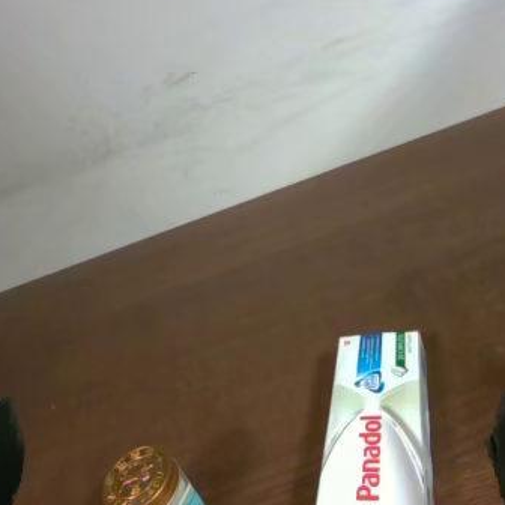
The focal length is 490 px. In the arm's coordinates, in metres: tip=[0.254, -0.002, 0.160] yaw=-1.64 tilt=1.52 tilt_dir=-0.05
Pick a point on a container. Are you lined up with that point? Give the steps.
Container: at (148, 489)
Going straight down, the gripper lands: below the image
Error right in the image ≈ -0.095 m
Error up in the image ≈ 0.077 m
Image right, in the arm's axes = (cos(yaw), sin(yaw)) = (cos(-1.64), sin(-1.64)) = (-0.069, -0.998)
Image up, in the arm's axes = (-sin(yaw), cos(yaw)) = (0.998, -0.069)
Move = error right · image right + error up · image up = -0.095 · (-0.069, -0.998) + 0.077 · (0.998, -0.069) = (0.083, 0.089) m
Goal = tip + move = (0.254, -0.002) + (0.083, 0.089) = (0.337, 0.087) m
Length of the move = √(0.083² + 0.089²) = 0.122 m
Lined up (within 0.02 m)? 0.122 ≥ 0.02, so no
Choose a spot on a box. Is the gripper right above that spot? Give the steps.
Box: at (374, 471)
Going straight down, the gripper lands: below the image
Error right in the image ≈ 0.009 m
Error up in the image ≈ 0.084 m
Image right, in the arm's axes = (cos(yaw), sin(yaw)) = (cos(-1.64), sin(-1.64)) = (-0.069, -0.998)
Image up, in the arm's axes = (-sin(yaw), cos(yaw)) = (0.998, -0.069)
Move = error right · image right + error up · image up = 0.009 · (-0.069, -0.998) + 0.084 · (0.998, -0.069) = (0.083, -0.015) m
Goal = tip + move = (0.254, -0.002) + (0.083, -0.015) = (0.337, -0.017) m
Length of the move = √(0.083² + (-0.015)²) = 0.084 m
Lined up (within 0.02 m)? 0.084 ≥ 0.02, so no
